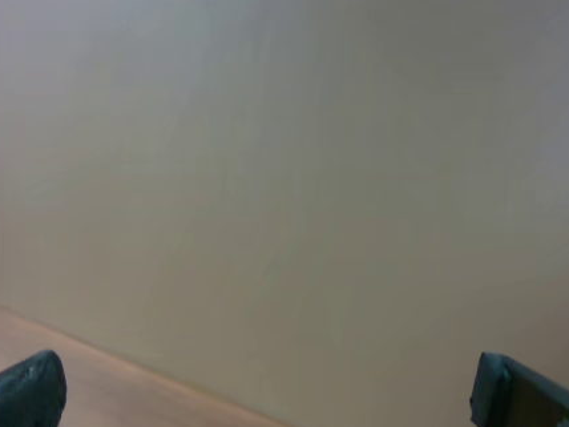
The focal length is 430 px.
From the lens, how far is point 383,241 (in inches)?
23.83

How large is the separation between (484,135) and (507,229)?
0.414 feet

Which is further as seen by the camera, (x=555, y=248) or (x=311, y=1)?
(x=311, y=1)

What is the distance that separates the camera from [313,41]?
0.605 meters

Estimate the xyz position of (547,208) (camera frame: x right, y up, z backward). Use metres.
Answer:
(0.333, 0.007, -0.550)

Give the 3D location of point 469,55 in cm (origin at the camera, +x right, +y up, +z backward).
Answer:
(23.8, 20.3, -55.6)

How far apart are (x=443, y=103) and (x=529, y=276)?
251 mm

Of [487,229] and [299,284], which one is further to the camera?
[299,284]

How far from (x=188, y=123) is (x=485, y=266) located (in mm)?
474

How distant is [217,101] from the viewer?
2.128 feet

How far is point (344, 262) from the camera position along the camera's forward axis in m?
0.621

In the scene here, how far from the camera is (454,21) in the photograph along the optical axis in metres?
0.556

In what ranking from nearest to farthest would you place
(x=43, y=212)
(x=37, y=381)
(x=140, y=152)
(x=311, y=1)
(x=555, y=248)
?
(x=37, y=381)
(x=555, y=248)
(x=311, y=1)
(x=140, y=152)
(x=43, y=212)

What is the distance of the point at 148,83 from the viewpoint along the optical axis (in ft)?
2.215

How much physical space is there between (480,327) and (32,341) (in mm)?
706

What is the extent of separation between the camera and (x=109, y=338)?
738mm

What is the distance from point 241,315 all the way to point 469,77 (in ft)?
1.531

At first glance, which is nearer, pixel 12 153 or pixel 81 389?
pixel 81 389

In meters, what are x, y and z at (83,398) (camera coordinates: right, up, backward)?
(-0.289, -0.265, -0.609)

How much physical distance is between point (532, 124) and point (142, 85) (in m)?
0.559

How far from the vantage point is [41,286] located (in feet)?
2.519

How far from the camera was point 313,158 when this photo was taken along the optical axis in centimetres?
62.1

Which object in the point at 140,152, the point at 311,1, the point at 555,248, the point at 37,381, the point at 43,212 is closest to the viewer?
the point at 37,381
